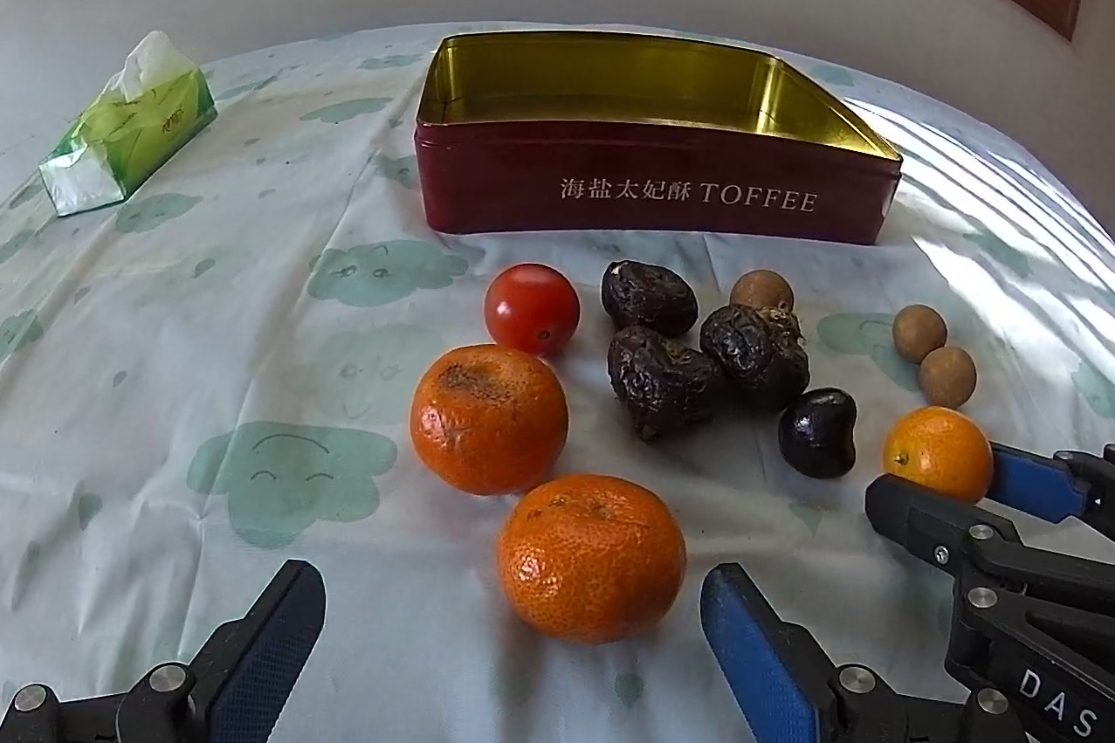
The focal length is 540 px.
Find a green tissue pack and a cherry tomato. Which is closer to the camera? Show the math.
Green tissue pack: at (130, 126), depth ≈ 26.8 cm
Cherry tomato: at (532, 309), depth ≈ 16.3 cm
Comparison: 16.3 < 26.8
Closer: cherry tomato
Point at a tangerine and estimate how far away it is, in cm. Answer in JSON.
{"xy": [590, 558], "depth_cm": 10.5}
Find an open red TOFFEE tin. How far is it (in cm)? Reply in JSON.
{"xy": [650, 200], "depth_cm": 21.2}
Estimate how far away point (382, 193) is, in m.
0.247
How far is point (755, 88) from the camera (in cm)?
31.1
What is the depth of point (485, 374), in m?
0.136
